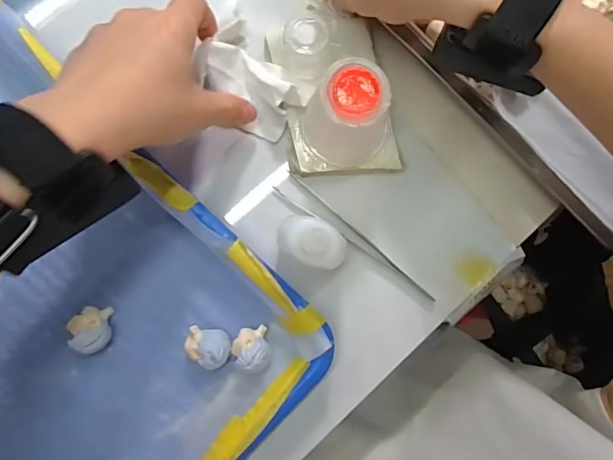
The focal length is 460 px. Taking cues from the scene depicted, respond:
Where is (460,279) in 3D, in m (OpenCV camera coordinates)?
(0.109, 0.035, 0.319)

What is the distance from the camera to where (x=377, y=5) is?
0.26m

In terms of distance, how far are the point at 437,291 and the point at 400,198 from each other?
0.07 meters

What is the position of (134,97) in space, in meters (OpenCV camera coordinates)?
(-0.078, -0.060, 0.217)

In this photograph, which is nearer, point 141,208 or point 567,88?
point 567,88

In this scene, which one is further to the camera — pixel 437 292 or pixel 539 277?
pixel 539 277

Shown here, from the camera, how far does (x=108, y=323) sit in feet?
0.99

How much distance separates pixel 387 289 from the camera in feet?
1.04

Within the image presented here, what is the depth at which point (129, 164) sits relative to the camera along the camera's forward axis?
287 mm

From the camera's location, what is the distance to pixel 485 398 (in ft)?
1.03

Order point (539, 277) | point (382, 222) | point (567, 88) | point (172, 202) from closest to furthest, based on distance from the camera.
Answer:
point (567, 88), point (172, 202), point (382, 222), point (539, 277)

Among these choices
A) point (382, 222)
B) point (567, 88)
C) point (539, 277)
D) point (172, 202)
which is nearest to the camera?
point (567, 88)

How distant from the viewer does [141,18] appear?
0.25 metres

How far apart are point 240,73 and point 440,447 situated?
0.30m

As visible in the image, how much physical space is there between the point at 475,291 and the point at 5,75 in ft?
1.12

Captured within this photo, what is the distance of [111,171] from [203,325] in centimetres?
12.7

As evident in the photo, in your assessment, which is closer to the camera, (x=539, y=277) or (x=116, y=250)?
(x=116, y=250)

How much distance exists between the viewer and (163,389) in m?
0.31

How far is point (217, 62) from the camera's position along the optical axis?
30.2 cm

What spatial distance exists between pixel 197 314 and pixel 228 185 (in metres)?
0.09

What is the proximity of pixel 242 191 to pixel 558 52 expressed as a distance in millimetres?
203

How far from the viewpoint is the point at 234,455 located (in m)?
0.28

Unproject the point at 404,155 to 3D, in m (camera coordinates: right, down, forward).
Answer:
(0.068, -0.051, 0.314)
